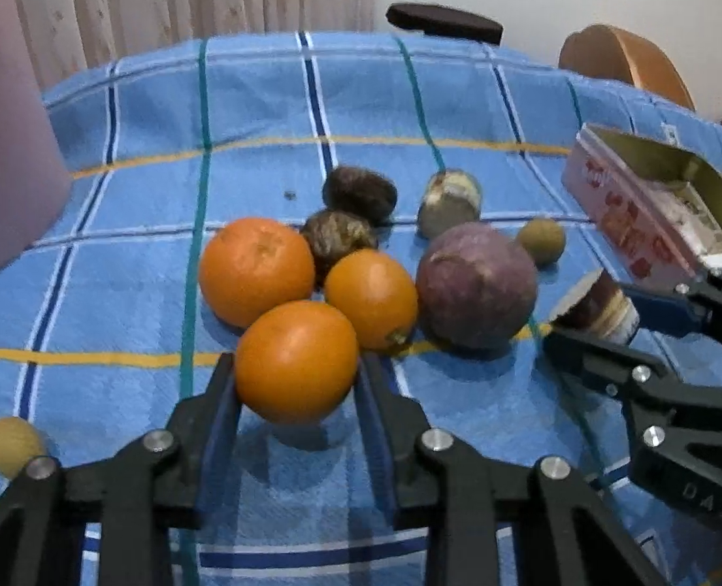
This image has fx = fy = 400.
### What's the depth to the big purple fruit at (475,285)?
0.14 m

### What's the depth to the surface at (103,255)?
0.18 m

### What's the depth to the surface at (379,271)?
0.15 m

